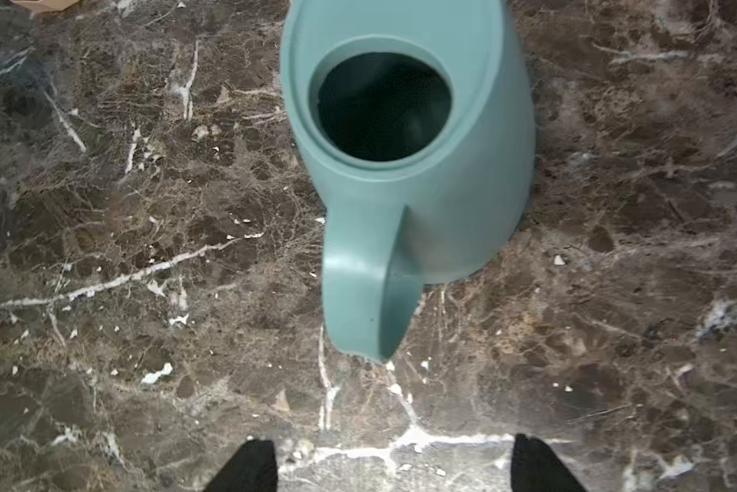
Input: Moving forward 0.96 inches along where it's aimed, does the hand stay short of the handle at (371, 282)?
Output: Yes
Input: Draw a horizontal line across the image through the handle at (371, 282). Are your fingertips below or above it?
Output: Below
